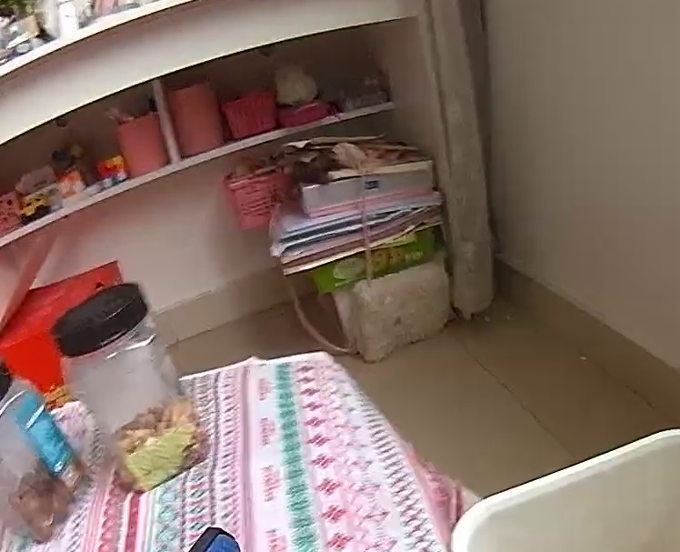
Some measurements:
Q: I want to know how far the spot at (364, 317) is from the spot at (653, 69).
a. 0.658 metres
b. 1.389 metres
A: a.
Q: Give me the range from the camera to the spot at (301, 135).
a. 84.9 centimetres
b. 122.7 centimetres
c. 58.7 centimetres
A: b.
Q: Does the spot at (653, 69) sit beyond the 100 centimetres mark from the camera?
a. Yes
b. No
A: b.
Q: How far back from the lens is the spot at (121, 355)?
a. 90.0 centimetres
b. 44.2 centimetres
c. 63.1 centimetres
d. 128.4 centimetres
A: b.
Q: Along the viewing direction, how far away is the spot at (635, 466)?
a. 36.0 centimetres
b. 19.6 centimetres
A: a.
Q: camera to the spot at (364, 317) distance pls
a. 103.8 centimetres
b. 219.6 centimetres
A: a.
